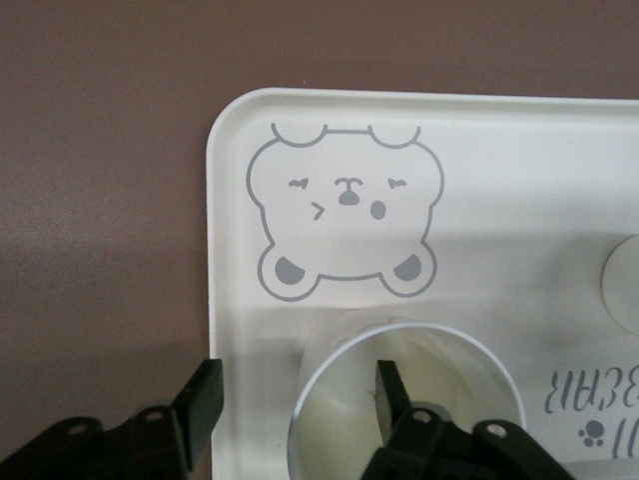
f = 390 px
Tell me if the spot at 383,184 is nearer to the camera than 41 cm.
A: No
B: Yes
B
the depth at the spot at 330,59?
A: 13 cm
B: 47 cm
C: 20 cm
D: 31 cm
C
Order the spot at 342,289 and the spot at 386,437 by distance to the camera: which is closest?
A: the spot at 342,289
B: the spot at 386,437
B
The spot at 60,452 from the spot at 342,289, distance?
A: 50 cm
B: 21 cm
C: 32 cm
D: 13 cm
D
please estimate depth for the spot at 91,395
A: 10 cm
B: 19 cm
B
